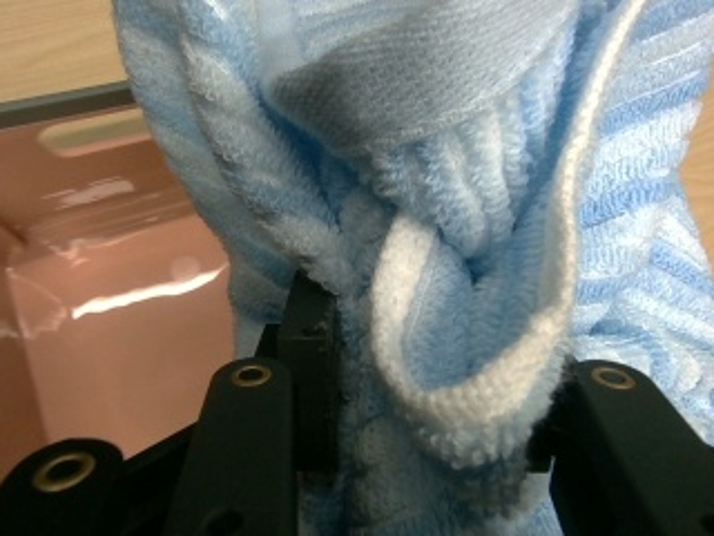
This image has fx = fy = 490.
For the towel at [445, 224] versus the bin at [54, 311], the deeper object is the bin.
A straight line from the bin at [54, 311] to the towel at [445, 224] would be 25.3 cm long.
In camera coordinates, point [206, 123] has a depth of 8.5 cm.
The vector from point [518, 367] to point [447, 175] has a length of 3.2 cm.
